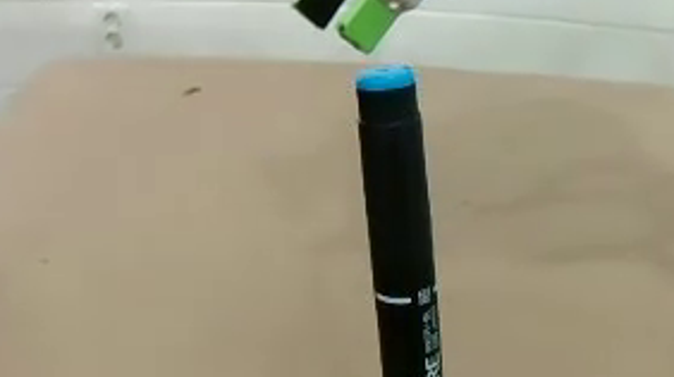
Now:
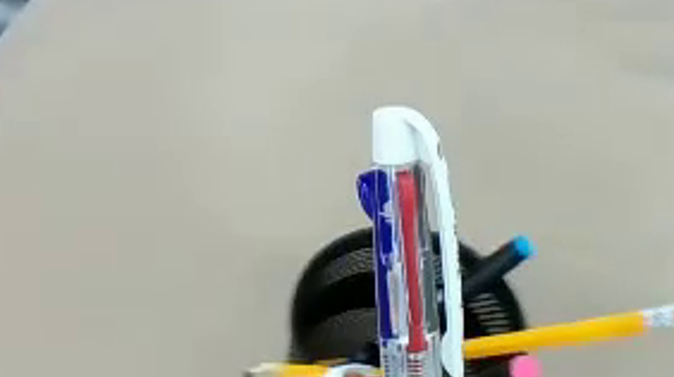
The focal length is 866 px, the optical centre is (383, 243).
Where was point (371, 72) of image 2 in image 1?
[255, 346]
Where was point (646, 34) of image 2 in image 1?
[559, 219]
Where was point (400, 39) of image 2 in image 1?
[280, 298]
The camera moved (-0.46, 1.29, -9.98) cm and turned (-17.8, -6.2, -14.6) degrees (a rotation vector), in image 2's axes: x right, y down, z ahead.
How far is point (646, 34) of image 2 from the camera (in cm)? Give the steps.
Same point in image 1: (559, 219)
Lens distortion: too large to triangulate
Estimated depth ≈ 57.5 cm
